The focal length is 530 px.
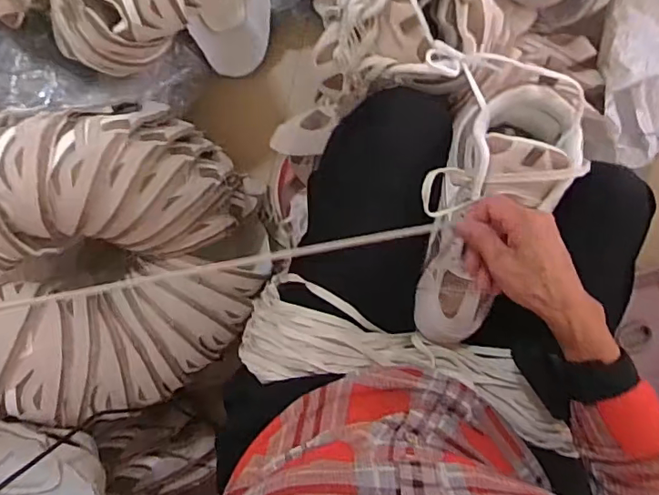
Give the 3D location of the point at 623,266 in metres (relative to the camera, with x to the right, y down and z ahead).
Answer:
(0.312, 0.020, 0.558)

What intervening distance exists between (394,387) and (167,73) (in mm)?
598

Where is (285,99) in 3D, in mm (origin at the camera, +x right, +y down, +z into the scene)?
(-76, -255, 906)

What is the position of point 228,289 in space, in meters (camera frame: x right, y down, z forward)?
(-0.140, 0.058, 0.723)

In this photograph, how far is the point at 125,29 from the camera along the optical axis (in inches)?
25.27

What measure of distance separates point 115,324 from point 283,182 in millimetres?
356

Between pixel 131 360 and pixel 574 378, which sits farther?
pixel 131 360

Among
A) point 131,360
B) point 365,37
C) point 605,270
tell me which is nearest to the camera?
point 365,37

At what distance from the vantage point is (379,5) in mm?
484

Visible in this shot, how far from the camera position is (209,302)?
712 millimetres

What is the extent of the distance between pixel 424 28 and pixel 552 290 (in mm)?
259

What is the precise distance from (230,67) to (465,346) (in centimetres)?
58.9

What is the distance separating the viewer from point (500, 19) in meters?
0.60

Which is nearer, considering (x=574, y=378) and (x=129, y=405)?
(x=574, y=378)

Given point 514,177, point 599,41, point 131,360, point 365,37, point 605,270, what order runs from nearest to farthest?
point 514,177 → point 365,37 → point 605,270 → point 131,360 → point 599,41

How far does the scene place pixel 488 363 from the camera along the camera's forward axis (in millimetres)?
529

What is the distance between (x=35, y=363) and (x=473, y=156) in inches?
20.19

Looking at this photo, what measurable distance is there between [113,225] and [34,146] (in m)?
0.12

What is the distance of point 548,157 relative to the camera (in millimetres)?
458

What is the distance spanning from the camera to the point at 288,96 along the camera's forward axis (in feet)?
2.97

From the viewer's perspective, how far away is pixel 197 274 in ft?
2.32

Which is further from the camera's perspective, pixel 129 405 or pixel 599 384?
pixel 129 405

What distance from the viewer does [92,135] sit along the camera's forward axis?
59.5cm
